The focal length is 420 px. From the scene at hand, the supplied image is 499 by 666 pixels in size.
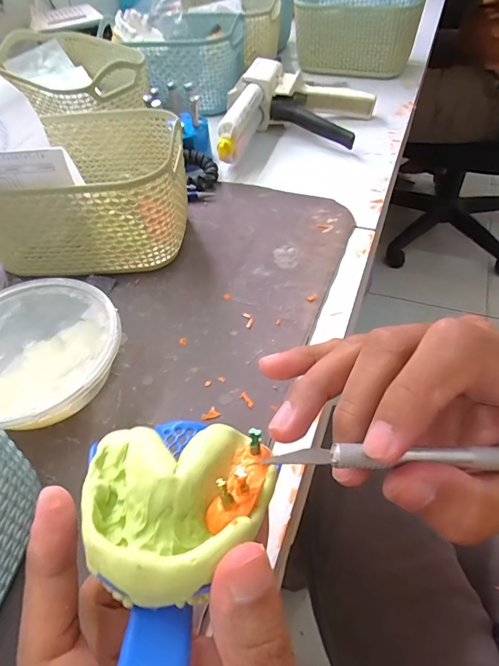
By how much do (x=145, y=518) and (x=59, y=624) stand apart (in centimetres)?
3.6

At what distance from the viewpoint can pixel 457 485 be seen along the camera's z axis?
0.13 meters

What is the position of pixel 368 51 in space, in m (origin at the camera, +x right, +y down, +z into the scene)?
(0.154, -0.364, 0.541)

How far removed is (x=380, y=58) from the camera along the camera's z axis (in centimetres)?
54.3

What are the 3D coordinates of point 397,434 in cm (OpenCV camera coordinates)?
(4.5, 3.1, 12.6)

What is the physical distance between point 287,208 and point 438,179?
52.88 inches

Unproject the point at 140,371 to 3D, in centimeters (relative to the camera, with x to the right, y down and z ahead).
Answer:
(-7.2, 2.5, 27.5)

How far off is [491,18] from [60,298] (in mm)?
1252

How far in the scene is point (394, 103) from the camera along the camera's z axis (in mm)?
568

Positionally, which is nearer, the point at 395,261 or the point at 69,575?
the point at 69,575

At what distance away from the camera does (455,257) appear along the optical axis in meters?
1.42

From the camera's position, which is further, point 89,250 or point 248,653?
point 89,250

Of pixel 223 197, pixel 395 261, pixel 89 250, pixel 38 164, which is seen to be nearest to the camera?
pixel 38 164

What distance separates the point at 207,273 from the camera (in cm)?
33.0

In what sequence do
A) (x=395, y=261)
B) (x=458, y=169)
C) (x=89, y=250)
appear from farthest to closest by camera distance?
1. (x=395, y=261)
2. (x=458, y=169)
3. (x=89, y=250)

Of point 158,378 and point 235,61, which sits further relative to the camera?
point 235,61

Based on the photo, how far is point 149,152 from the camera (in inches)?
14.37

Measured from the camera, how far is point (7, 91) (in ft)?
0.92

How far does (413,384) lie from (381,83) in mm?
566

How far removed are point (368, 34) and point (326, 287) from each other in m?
0.41

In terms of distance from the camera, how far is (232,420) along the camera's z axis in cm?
24.8

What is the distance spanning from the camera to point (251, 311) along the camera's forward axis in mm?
300

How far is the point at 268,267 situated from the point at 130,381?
0.453 ft
